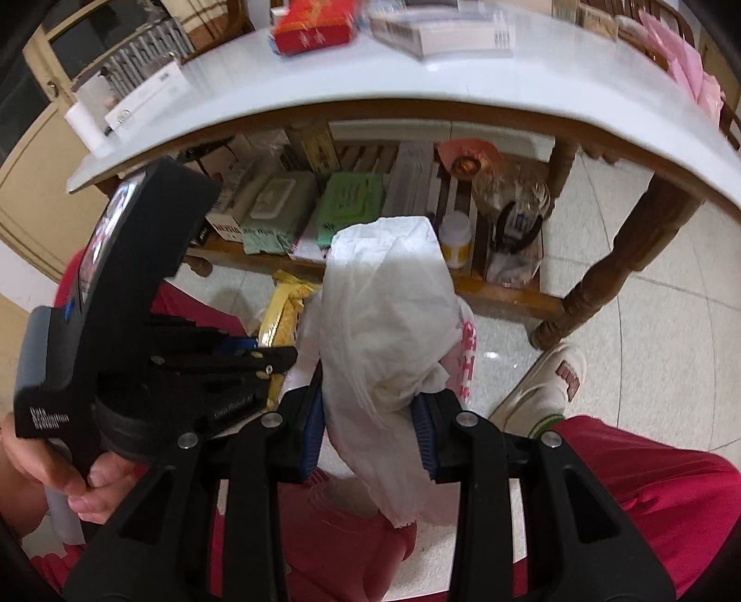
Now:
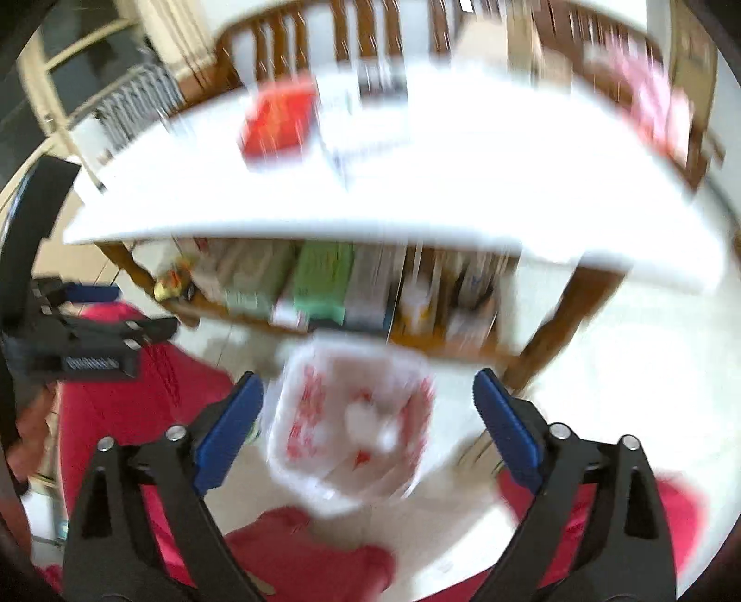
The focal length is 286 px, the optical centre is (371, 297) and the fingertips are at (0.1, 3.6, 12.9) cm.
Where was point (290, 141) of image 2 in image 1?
[334, 22]
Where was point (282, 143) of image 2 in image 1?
[325, 24]
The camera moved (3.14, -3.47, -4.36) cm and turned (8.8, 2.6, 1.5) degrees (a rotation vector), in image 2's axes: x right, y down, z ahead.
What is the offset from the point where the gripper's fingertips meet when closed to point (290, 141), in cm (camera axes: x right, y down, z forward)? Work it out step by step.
In image 1: (334, 22)
Lens distortion: too large to triangulate
Depth by eye ≈ 19.4 cm
Right of the camera ≈ -6.4 cm
Down from the camera ≈ -12.3 cm
Offset = (right, down, depth) - fingertips = (-6.4, -12.3, 19.4) - (0.1, 3.6, 12.9) = (-6.5, -15.9, 6.5) cm
Is that point where the fingertips would close? no
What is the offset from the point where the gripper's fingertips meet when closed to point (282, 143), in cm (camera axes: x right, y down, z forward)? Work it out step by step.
In image 1: (325, 24)
Lens distortion: too large to triangulate
Depth by eye ≈ 19.5 cm
Right of the camera ≈ -7.0 cm
Down from the camera ≈ -12.2 cm
Offset = (right, down, depth) - fingertips = (-7.0, -12.2, 19.5) - (0.1, 3.6, 12.9) = (-7.1, -15.8, 6.6) cm
Is that point where the fingertips would close? no
